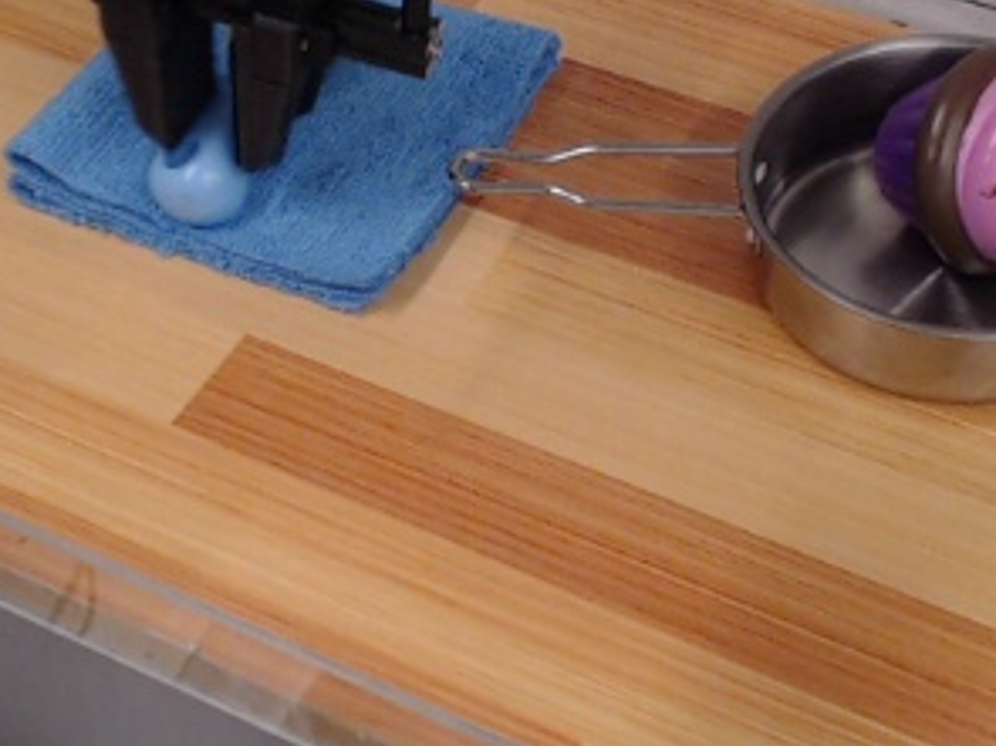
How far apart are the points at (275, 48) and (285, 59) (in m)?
0.003
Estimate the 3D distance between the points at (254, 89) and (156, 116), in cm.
3.2
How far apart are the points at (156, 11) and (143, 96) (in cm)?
2.7
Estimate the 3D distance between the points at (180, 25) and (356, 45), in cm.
4.6
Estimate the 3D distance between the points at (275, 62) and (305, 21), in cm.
1.1
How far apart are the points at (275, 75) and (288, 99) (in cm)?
0.7
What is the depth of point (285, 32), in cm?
44.5
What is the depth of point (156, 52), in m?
0.46
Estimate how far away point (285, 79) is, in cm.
45.5
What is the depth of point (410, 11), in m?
0.45
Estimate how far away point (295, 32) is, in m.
0.45
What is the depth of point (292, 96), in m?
0.46
